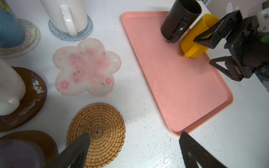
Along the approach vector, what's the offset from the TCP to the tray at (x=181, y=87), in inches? 7.0 in.
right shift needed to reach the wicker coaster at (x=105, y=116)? No.
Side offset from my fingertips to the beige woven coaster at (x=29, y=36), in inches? 9.4 in to the left.
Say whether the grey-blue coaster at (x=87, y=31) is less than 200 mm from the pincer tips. No.
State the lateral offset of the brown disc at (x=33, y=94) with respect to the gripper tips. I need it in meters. 0.183 m to the left.
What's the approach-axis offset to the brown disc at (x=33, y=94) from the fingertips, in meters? 0.087 m.
